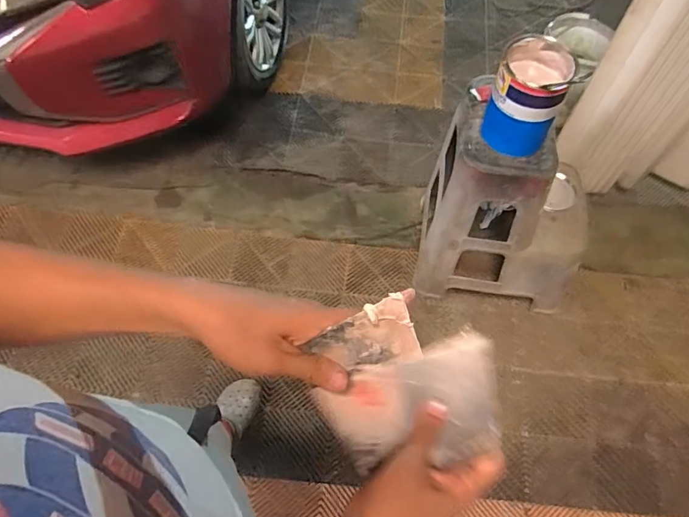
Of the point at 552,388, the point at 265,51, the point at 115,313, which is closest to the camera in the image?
the point at 115,313

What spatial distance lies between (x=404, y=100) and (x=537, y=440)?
145.2 cm

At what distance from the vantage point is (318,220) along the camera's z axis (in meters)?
1.816

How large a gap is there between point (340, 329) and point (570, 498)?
1.323 m

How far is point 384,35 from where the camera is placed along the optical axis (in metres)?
2.289

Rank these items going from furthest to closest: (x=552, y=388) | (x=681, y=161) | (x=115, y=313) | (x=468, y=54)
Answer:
(x=468, y=54), (x=681, y=161), (x=552, y=388), (x=115, y=313)

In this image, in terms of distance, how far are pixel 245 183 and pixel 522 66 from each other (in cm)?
109.6

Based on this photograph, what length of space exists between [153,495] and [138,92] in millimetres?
1438

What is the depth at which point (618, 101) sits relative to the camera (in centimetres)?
142.2

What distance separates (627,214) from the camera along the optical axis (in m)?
1.758

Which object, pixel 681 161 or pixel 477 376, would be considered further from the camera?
pixel 681 161

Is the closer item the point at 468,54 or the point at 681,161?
the point at 681,161

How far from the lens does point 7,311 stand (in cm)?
36.7

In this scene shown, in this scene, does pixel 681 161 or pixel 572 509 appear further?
pixel 681 161

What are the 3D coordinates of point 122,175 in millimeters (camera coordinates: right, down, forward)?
(-797, -293, 1827)

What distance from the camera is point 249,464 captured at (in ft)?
4.424

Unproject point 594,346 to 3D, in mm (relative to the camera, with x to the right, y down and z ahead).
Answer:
(853, 299, 1539)

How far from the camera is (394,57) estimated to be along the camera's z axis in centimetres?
222.8

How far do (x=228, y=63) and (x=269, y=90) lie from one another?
366mm

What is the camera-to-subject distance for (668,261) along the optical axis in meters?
1.664

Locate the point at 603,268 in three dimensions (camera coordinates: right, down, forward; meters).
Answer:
(0.936, 0.038, 1.653)

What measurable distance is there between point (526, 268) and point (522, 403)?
42.5 cm

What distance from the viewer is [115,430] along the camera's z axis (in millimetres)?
360
